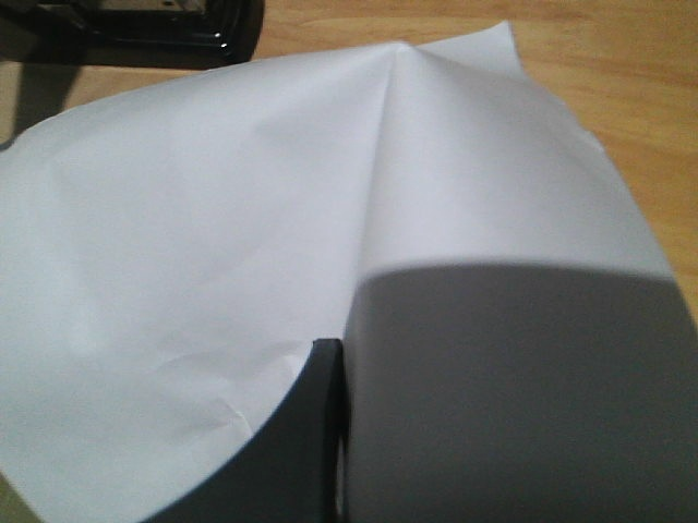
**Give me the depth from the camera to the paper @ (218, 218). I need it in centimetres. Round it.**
About 17 centimetres

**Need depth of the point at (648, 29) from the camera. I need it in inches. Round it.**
About 9 inches

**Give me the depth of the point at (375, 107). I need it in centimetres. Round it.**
About 17 centimetres

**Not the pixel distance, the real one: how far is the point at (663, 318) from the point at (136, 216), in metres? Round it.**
About 0.14 metres

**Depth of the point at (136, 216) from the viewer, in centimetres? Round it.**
About 17 centimetres

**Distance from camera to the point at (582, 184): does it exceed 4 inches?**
Yes

